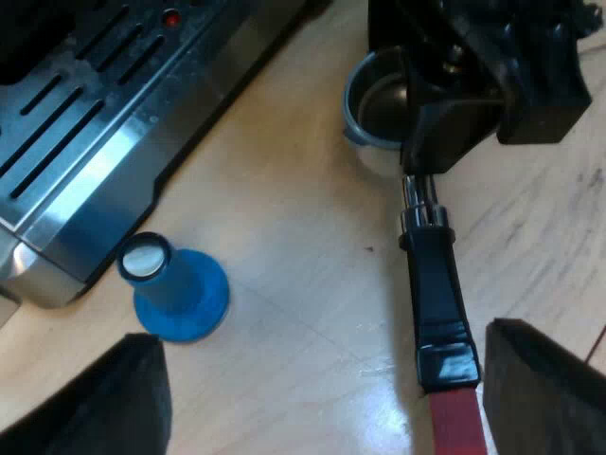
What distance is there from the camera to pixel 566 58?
165 millimetres

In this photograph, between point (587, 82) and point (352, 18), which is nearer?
point (587, 82)

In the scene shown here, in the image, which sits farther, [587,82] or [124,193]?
[587,82]

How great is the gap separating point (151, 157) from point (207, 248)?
0.195ft

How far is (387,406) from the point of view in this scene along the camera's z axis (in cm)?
29.2

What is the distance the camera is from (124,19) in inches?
12.72

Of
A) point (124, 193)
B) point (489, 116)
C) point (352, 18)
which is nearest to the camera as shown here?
point (489, 116)

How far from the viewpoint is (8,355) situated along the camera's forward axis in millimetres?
316

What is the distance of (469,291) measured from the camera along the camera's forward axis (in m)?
0.310

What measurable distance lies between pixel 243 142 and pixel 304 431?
0.174m

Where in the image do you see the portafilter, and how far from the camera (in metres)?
(436, 284), 0.245 metres

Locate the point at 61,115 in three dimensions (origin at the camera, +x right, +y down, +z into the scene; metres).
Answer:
(-0.130, -0.066, 0.302)

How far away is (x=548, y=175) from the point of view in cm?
33.0

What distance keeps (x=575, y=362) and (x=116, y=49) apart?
29.3 centimetres

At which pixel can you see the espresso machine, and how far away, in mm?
(86,133), 296 mm

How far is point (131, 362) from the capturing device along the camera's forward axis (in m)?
0.101

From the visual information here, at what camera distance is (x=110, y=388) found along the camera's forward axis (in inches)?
3.62

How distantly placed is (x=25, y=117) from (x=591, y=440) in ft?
1.015

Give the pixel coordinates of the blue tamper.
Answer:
(176, 289)

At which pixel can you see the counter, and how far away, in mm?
(284, 190), 341 mm

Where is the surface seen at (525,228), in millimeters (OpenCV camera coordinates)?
(119, -7, 320)
